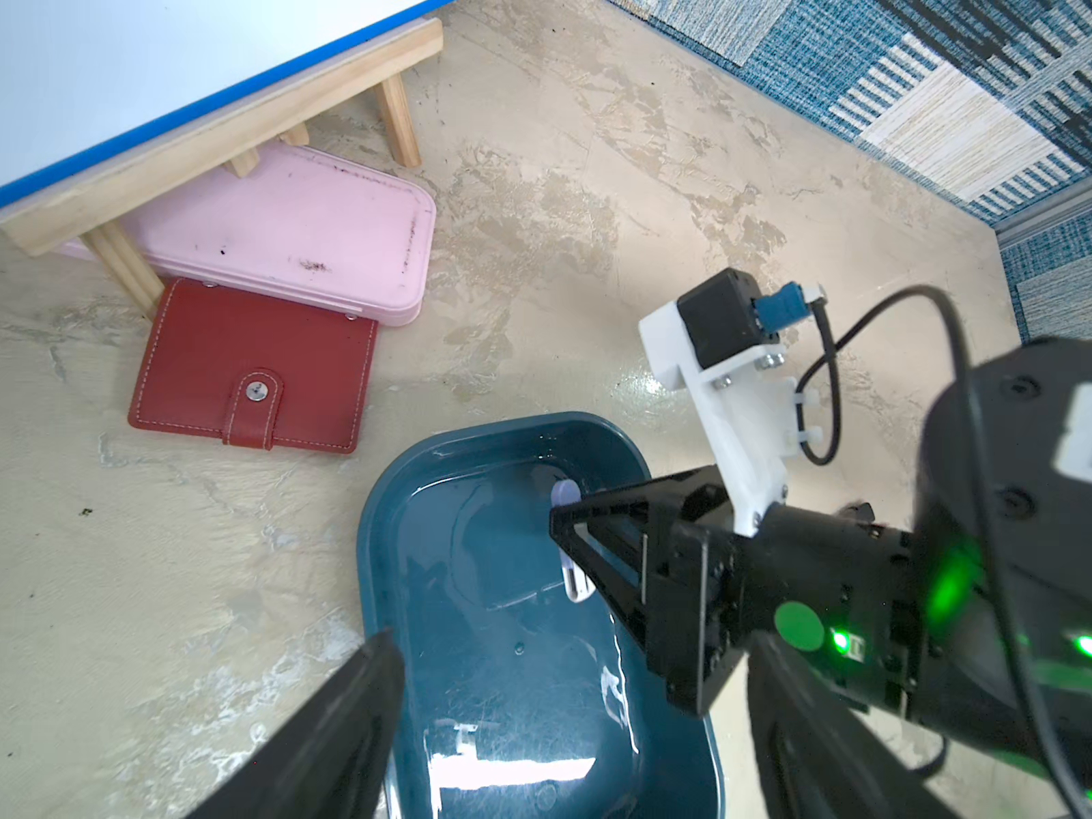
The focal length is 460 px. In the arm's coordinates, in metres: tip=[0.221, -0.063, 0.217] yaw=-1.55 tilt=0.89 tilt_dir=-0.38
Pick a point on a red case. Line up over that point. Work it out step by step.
Red case: at (229, 339)
Where the gripper would land: (435, 599)
Gap right in the image ≈ -0.121 m
Gap up in the image ≈ 0.125 m
Image right, in the arm's axes = (cos(yaw), sin(yaw)) = (cos(-1.55), sin(-1.55)) = (0.021, -1.000)
Image up, in the arm's axes = (-sin(yaw), cos(yaw)) = (1.000, 0.021)
Move = gap right · image right + gap up · image up = -0.121 · (0.021, -1.000) + 0.125 · (1.000, 0.021) = (0.122, 0.124) m
Target = tip + move = (0.221, -0.063) + (0.122, 0.124) = (0.343, 0.061) m
Distance to move = √(0.122² + 0.124²) = 0.174 m
Lined up already (within 0.02 m)? 0.174 ≥ 0.02, so no
